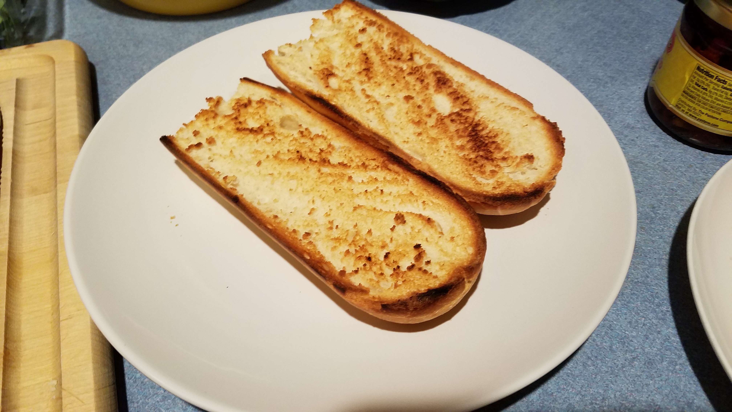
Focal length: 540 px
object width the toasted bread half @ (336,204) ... 6.0 cm
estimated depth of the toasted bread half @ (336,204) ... 24.4 cm
